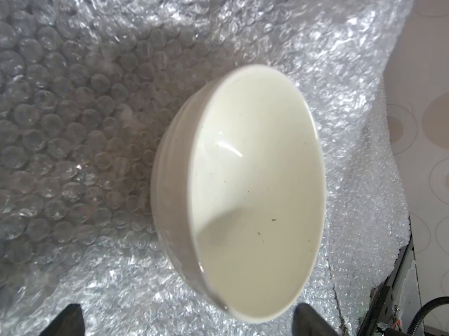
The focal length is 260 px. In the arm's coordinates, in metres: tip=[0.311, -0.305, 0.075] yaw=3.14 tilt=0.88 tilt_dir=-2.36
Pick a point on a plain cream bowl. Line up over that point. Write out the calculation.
Plain cream bowl: at (239, 188)
Spot straight below the gripper: (114, 280)
Offset right in the picture ≈ 0.083 m
Offset up in the picture ≈ 0.047 m
Picture right, in the arm's axes = (cos(yaw), sin(yaw)) = (cos(3.14), sin(3.14)) = (-1.000, 0.002)
Picture up, in the arm's axes = (-sin(yaw), cos(yaw)) = (-0.002, -1.000)
Move = offset right × picture right + offset up × picture up = 0.083 × (-1.000, 0.002) + 0.047 × (-0.002, -1.000) = (-0.083, -0.047) m
Goal = tip + move = (0.311, -0.305) + (-0.083, -0.047) = (0.228, -0.352) m
Length of the move = √((-0.083)² + (-0.047)²) = 0.095 m
Lined up already (within 0.02 m)? 0.095 ≥ 0.02, so no
